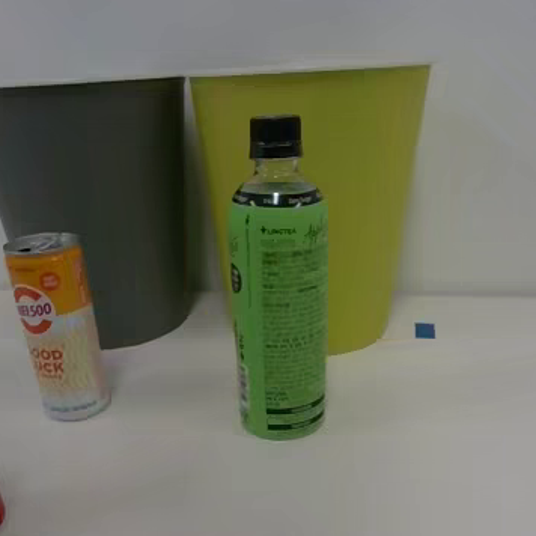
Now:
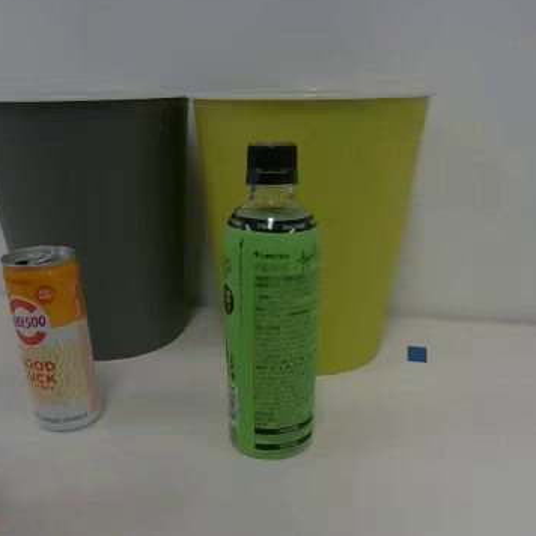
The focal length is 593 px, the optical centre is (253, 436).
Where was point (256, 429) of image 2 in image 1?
[268, 410]
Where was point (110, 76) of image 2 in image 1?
[104, 58]
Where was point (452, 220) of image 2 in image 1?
[456, 193]
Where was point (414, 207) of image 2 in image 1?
[418, 180]
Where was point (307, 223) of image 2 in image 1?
[313, 196]
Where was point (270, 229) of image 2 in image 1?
[276, 204]
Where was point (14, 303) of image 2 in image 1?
[18, 292]
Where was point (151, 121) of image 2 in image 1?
[148, 101]
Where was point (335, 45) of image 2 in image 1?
[332, 17]
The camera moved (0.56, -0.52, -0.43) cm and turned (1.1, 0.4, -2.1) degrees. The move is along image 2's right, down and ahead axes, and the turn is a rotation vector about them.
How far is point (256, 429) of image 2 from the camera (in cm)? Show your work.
Same point in image 1: (268, 410)
Lens distortion: small
Without the rotation = (268, 410) rotated by (-1.1, -0.4, 2.1) degrees = (265, 422)
Shift in x = 265 − 256 = 9 px, too small to triangulate
Depth ≈ 42.0 cm
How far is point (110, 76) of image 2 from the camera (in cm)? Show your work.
Same point in image 1: (104, 58)
Lens distortion: too large to triangulate
Depth ≈ 60.2 cm
